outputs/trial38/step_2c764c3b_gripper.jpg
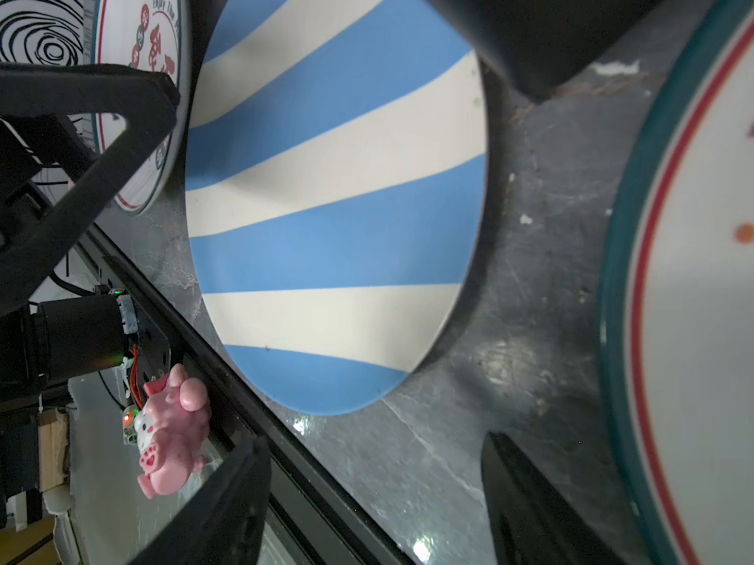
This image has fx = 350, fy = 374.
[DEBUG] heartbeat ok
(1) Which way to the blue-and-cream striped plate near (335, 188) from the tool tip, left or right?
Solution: left
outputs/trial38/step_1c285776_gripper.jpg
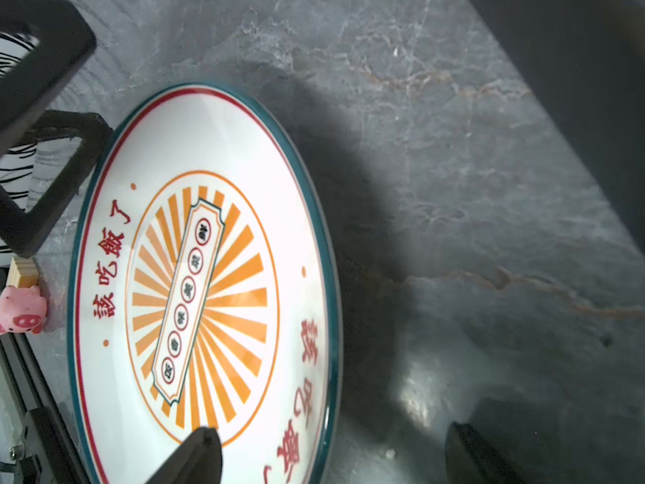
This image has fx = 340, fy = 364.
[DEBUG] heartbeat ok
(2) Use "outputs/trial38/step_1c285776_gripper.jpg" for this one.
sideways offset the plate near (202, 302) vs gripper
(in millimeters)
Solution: left 58
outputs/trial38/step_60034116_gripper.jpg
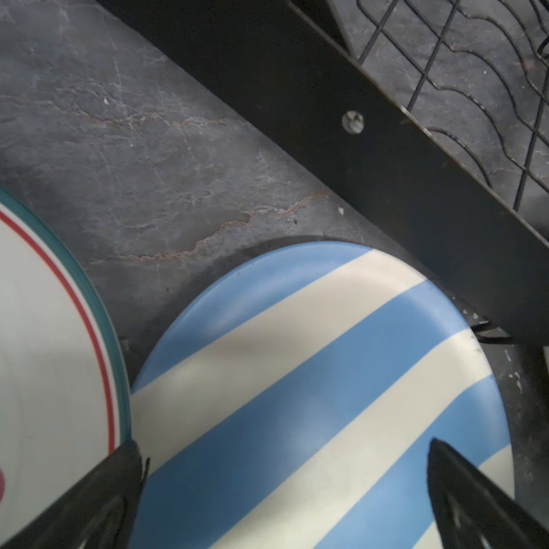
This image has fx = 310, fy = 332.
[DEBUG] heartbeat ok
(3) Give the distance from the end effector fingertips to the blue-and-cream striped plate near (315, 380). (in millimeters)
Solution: 57
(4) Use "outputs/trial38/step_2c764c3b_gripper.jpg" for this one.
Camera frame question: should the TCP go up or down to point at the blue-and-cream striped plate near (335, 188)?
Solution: up
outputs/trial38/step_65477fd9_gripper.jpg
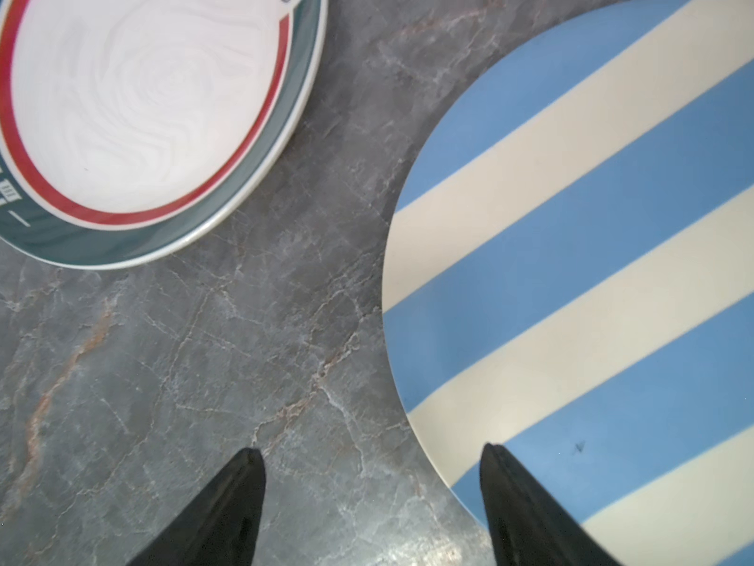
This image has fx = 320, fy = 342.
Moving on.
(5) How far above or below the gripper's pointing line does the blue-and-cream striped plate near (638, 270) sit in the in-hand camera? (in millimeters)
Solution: up 39
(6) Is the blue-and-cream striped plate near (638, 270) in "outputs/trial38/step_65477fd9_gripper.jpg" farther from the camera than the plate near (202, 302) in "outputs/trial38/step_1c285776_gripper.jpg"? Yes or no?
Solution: No
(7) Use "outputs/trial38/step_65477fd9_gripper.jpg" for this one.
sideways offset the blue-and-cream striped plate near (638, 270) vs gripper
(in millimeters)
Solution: right 99
